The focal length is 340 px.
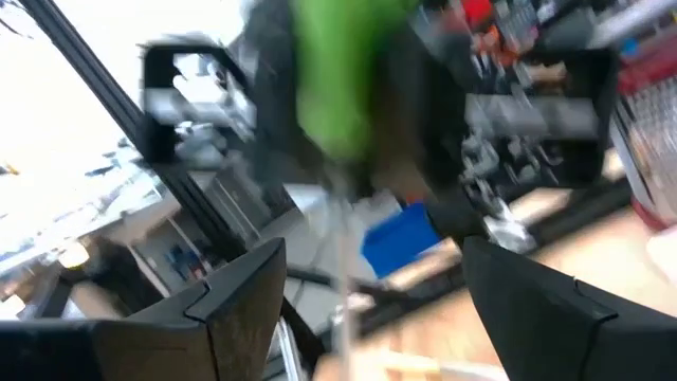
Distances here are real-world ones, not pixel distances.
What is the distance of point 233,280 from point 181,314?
0.049ft

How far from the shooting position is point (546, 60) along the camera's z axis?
0.130 meters

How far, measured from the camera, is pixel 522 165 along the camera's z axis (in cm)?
13.8

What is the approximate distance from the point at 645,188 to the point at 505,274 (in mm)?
464

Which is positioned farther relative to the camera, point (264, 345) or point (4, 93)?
point (4, 93)

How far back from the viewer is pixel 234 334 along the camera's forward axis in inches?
2.68

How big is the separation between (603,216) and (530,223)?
0.329 feet

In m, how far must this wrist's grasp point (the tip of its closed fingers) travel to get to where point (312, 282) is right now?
0.524

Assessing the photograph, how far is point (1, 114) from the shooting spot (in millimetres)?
2593

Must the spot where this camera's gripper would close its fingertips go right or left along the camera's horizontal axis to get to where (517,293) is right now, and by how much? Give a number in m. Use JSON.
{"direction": "right", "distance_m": 0.029}

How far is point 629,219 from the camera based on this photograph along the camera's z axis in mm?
471

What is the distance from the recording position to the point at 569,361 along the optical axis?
0.203 ft

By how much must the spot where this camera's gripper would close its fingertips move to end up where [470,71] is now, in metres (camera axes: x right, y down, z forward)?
(0.032, -0.058, 0.001)

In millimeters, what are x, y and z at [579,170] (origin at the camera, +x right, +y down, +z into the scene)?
(93, -9, 132)

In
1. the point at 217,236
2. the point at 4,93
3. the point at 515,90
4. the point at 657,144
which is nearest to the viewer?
the point at 515,90

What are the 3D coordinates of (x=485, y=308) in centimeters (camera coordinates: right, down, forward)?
(3.9, 3.1, 9.1)

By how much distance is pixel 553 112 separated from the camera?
127 mm

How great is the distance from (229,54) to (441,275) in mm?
554

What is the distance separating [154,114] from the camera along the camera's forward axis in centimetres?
14.1

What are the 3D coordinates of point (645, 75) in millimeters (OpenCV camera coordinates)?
(321, -123, 355)

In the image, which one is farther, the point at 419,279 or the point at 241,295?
the point at 419,279

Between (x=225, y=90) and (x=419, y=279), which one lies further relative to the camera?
(x=419, y=279)

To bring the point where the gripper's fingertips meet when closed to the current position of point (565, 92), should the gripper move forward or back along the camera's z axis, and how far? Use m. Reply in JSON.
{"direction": "forward", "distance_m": 0.023}

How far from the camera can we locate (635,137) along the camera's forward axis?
1.273 ft

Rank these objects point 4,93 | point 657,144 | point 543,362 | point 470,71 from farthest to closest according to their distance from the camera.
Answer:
point 4,93 → point 657,144 → point 470,71 → point 543,362

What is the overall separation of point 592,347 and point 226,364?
0.213 feet

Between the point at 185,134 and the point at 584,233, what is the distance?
56.2 centimetres
